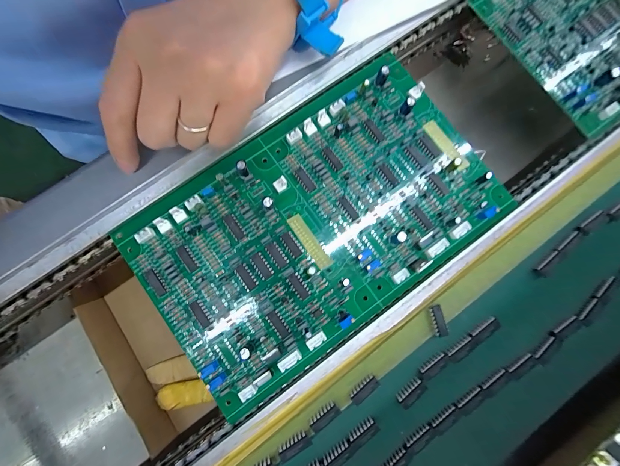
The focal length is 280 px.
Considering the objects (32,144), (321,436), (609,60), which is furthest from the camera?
(32,144)

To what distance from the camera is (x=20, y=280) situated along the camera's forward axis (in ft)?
0.598

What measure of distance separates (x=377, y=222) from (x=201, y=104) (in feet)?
0.433

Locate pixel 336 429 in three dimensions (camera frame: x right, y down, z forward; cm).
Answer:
(1.6, 11.5, 16.6)

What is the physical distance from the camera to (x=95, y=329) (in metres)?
0.262

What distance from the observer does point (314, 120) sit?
206mm

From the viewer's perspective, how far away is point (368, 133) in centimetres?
20.9

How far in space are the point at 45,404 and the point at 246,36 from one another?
0.375m

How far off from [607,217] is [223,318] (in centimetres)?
26.2

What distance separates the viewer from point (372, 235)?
7.90 inches

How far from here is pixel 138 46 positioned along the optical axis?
0.460 feet

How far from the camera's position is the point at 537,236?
190mm

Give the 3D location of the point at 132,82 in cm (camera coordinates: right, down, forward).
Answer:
(-9.2, -7.8, 14.8)

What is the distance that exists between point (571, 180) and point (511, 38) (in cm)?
12.3

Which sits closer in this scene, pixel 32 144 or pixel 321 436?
pixel 321 436

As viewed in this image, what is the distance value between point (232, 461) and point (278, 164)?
18.9 cm

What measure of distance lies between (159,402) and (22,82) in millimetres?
265

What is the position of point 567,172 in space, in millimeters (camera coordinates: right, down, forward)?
(191, -45, 210)

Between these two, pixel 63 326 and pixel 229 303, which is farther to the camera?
pixel 63 326

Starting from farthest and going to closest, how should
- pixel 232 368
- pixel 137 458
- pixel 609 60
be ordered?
pixel 137 458 > pixel 609 60 > pixel 232 368

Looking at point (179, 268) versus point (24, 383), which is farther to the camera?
point (24, 383)

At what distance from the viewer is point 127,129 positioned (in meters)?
0.160

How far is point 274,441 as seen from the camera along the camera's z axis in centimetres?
16.4
